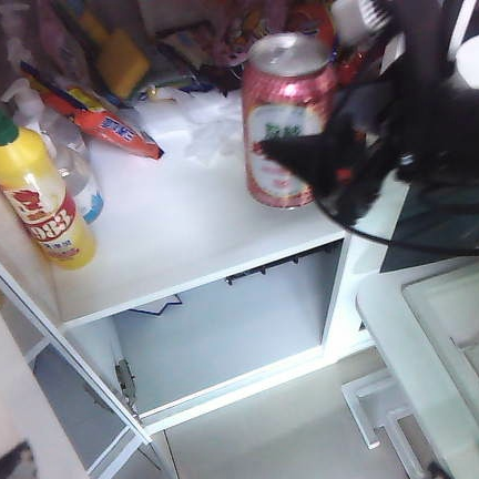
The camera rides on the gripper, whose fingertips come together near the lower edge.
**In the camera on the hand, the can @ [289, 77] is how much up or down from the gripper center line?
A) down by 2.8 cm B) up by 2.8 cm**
B)

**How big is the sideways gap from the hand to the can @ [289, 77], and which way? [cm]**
right by 1.9 cm

